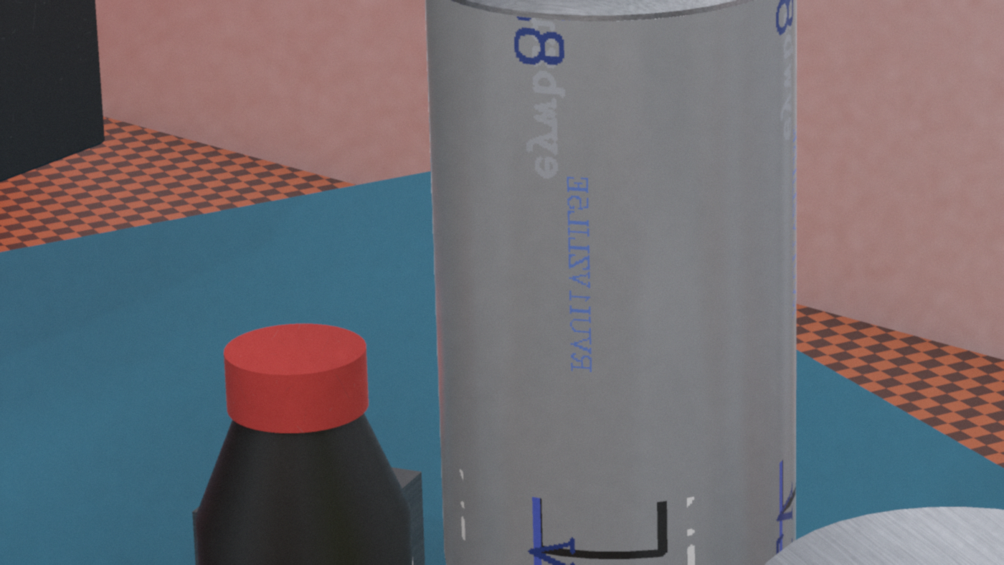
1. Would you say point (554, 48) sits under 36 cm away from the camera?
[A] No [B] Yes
[A]
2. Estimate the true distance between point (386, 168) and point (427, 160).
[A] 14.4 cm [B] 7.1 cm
[B]
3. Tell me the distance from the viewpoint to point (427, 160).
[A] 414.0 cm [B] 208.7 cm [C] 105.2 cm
[A]
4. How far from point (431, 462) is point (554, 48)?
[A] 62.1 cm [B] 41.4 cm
[B]
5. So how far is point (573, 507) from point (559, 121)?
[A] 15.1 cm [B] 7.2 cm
[B]
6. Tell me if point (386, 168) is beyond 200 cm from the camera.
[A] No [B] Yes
[B]
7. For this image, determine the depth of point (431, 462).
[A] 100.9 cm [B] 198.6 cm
[A]
